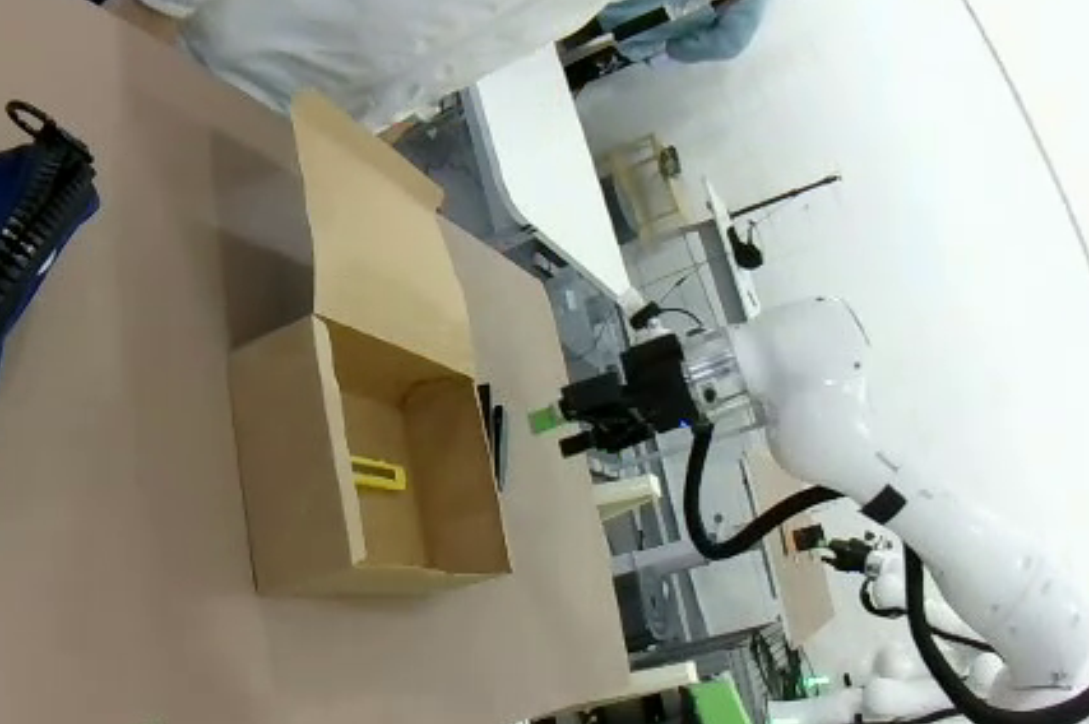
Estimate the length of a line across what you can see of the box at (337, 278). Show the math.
True span ≈ 39.7 cm
Endpoints: (309, 94), (386, 593)
Apparent span = √((386 - 309)² + (593 - 94)²) = 505 px
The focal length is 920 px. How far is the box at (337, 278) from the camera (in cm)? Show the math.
Distance from the camera = focal length · true span / apparent span = 920 · 39.7 / 505 = 72.3 cm
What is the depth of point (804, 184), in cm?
419.4
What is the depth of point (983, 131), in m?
3.721
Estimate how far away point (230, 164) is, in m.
0.742
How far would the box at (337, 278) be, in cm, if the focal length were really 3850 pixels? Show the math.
Distance from the camera = focal length · true span / apparent span = 3850 · 39.7 / 505 = 302.7 cm
